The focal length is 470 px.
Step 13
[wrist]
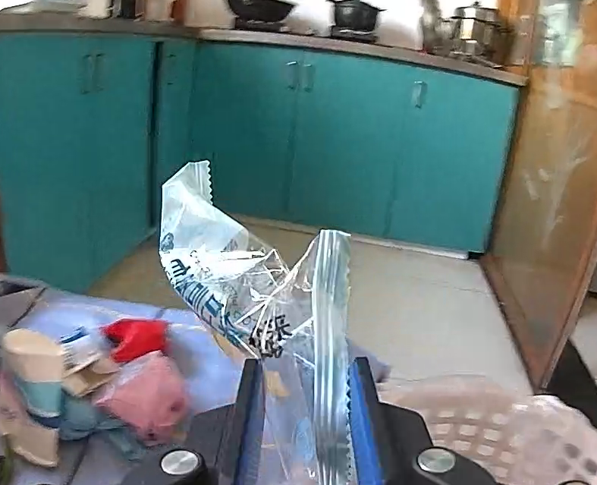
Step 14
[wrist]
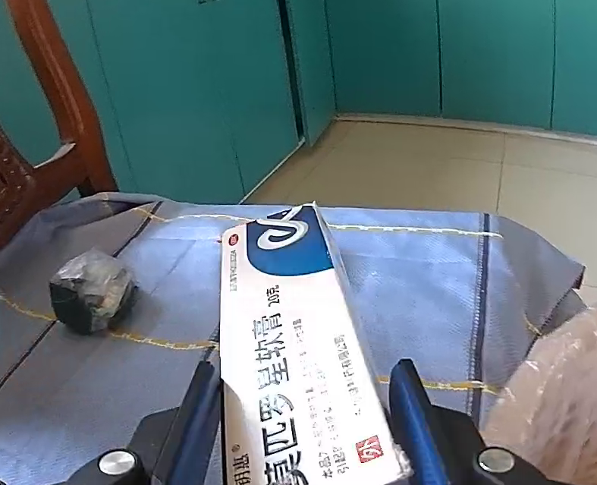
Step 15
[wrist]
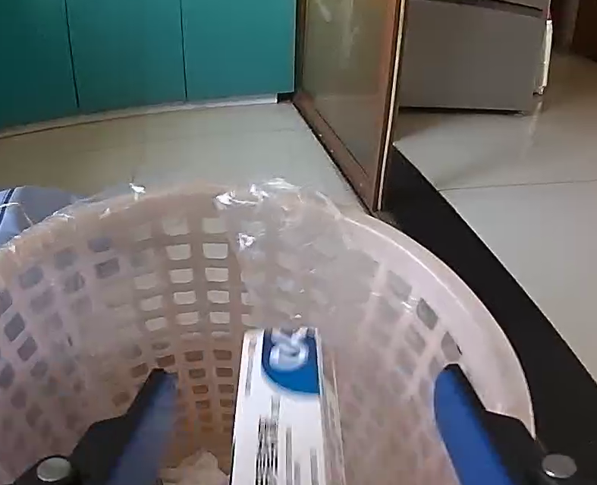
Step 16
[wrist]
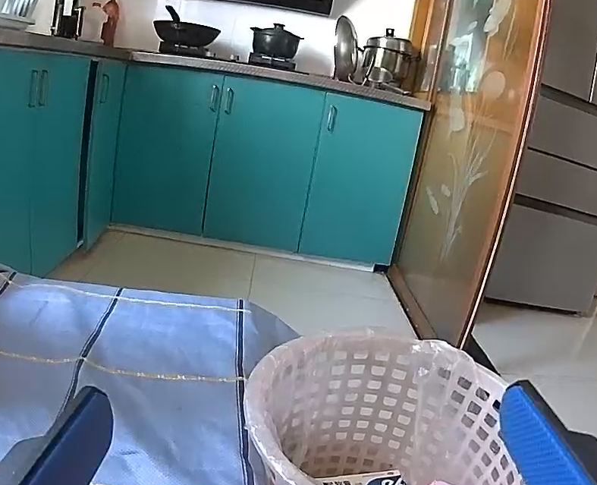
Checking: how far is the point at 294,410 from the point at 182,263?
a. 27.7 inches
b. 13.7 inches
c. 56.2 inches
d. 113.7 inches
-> c
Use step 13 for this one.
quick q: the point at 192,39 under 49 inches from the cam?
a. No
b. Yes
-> a
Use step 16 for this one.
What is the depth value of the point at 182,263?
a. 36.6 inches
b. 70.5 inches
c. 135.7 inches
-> b
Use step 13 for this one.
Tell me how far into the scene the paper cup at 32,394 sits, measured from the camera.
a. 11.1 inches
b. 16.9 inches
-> a
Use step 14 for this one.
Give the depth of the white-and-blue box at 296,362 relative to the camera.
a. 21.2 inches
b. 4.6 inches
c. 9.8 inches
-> b
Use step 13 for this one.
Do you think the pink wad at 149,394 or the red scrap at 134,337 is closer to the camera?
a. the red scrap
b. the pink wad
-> b
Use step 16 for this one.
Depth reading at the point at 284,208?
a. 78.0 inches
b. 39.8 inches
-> a
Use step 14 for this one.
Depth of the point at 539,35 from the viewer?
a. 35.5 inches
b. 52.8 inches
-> b
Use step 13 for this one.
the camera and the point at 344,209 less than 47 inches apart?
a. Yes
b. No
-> b
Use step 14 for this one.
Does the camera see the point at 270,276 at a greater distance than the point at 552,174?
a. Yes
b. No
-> b
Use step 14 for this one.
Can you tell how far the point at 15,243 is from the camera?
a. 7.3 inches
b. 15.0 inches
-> b
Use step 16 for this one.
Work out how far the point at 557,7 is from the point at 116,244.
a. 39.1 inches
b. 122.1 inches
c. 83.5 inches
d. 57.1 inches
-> c
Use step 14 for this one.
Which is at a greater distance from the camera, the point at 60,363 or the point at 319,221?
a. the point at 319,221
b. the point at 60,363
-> b
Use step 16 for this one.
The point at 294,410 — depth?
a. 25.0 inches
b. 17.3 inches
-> b
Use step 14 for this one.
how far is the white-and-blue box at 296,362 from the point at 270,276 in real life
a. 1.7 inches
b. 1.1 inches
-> a
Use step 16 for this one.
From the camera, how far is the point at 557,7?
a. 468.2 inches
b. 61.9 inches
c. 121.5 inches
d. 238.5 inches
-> b
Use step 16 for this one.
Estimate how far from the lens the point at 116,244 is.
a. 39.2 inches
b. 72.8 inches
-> b
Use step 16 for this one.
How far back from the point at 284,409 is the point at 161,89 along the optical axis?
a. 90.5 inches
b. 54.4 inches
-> b
